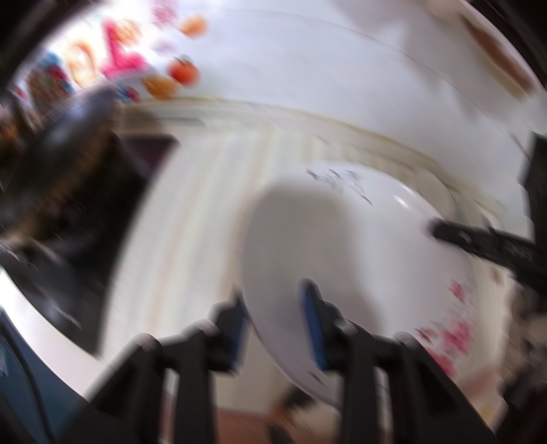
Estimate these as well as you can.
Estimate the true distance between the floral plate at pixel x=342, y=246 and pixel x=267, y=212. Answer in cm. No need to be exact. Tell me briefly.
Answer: 6 cm or so.
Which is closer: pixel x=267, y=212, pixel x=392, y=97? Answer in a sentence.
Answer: That would be pixel x=267, y=212.
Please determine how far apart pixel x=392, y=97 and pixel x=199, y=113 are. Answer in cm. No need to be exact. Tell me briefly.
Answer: Around 38 cm, point to point.
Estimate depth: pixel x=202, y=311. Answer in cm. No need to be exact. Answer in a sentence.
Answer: The camera is 24 cm from pixel x=202, y=311.
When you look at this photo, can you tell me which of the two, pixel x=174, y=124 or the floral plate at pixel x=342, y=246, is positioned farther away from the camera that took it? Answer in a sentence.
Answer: The more distant is pixel x=174, y=124.
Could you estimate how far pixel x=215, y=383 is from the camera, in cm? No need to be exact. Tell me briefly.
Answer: 20 cm, roughly.
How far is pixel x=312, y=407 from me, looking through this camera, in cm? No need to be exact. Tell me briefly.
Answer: Somewhere near 20 cm.
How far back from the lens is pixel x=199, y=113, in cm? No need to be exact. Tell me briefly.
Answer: Depth: 36 cm.
